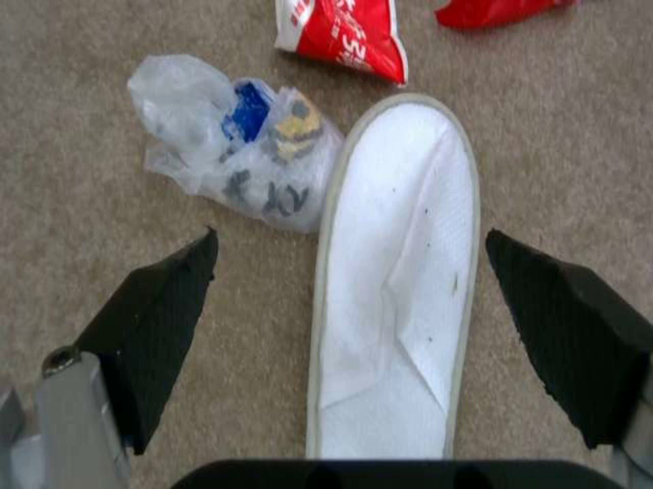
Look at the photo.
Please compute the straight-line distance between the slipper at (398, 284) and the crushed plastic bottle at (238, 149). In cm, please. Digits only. 12.4
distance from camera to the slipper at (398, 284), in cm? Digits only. 20.1
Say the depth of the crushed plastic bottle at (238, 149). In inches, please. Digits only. 8.7
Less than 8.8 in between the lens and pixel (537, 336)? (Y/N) Y
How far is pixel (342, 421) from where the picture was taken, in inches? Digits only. 7.4
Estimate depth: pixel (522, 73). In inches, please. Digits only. 11.2
